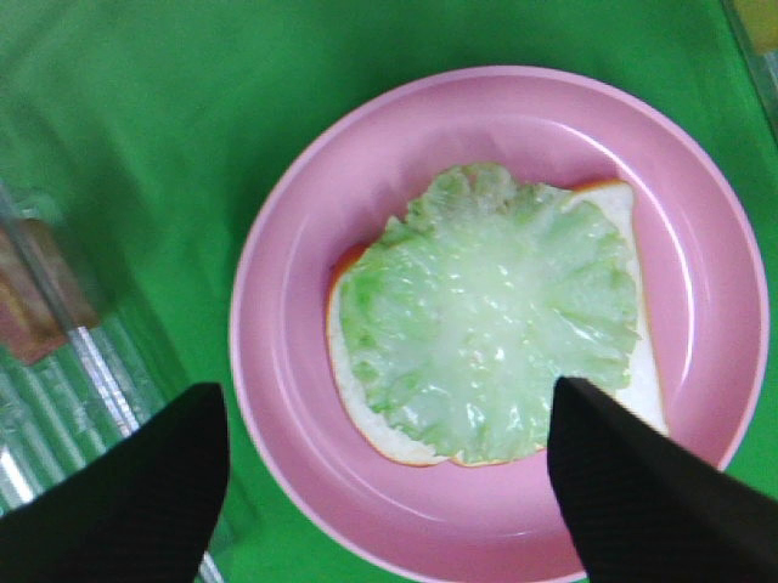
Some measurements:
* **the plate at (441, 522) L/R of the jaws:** Right
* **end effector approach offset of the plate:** 10.3 cm
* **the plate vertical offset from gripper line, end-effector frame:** Down by 12.5 cm
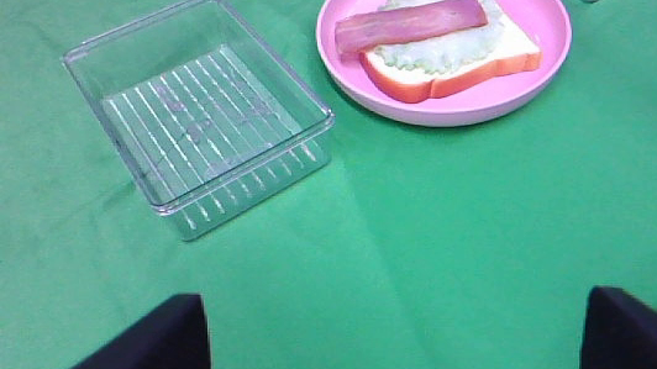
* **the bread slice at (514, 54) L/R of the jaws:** Right
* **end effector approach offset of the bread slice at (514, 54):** 39.4 cm
